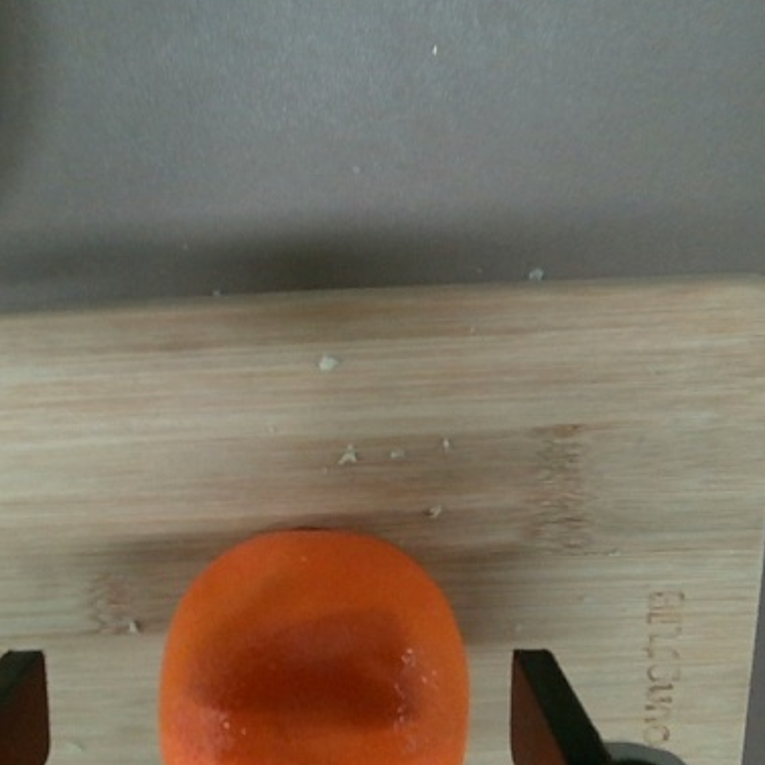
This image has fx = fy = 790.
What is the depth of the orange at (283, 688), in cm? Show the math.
Real span ≈ 6.8 cm
Edges: (161, 688), (467, 688)
Span in the image = 467 − 161 = 306 px
Depth = focal length × real span ÷ span in the image = 790 × 6.8 ÷ 306 = 17.6 cm
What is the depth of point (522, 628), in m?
0.217
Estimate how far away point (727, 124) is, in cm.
19.6
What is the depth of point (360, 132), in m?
0.198
